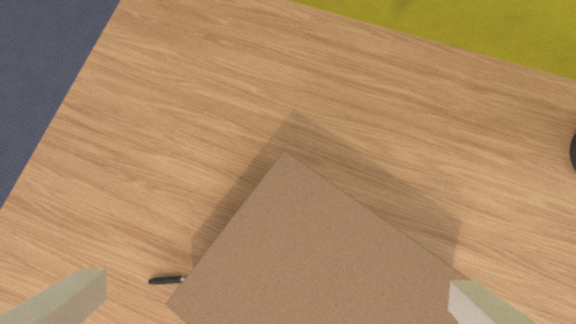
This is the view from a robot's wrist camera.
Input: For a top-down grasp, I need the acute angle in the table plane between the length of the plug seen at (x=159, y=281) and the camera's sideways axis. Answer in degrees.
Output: 4°
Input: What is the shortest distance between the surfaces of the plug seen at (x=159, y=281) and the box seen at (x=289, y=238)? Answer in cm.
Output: 1.3 cm
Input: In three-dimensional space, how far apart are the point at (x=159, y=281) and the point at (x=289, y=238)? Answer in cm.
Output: 17.3 cm
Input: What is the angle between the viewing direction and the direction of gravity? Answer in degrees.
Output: 16°
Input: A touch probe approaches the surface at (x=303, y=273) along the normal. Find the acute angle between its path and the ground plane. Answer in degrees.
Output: 90°
